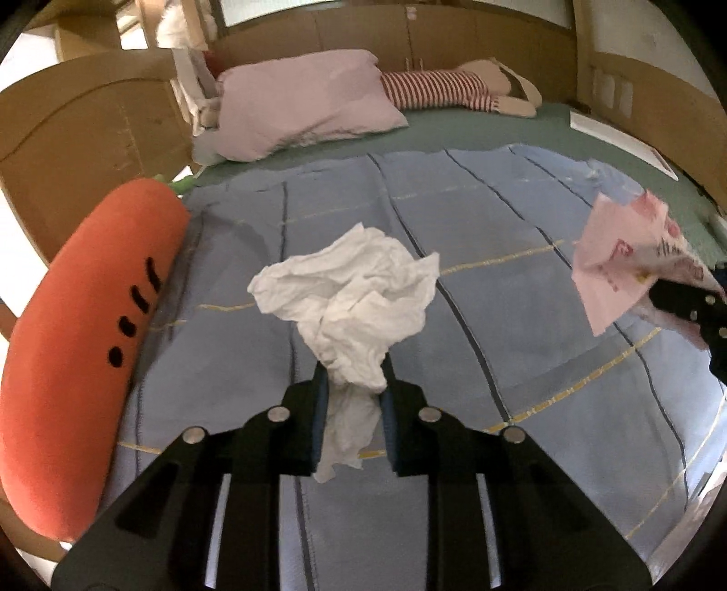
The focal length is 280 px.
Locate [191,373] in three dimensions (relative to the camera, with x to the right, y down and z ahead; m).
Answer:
(-0.151, 0.075, 0.224)

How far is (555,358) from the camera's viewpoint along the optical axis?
0.183 meters

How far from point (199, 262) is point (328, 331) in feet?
1.055

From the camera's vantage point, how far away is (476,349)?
205 mm

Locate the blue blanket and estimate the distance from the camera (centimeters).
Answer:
(500,346), 20.2 centimeters

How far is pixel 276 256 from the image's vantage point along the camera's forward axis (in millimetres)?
307

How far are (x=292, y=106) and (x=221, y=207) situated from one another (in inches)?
13.72

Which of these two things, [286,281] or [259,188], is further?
[259,188]

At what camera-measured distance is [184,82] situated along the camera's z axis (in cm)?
58.7

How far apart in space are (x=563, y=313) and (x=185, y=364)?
364 millimetres

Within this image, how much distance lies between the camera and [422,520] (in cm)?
12.8

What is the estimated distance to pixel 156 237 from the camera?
0.268 m

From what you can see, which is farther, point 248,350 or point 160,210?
point 160,210

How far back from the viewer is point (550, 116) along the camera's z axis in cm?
70.3

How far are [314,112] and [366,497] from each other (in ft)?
2.373

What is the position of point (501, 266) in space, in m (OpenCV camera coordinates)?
(0.154, -0.027, 0.259)

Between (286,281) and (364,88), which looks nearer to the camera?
(286,281)

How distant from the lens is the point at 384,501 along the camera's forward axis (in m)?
0.141
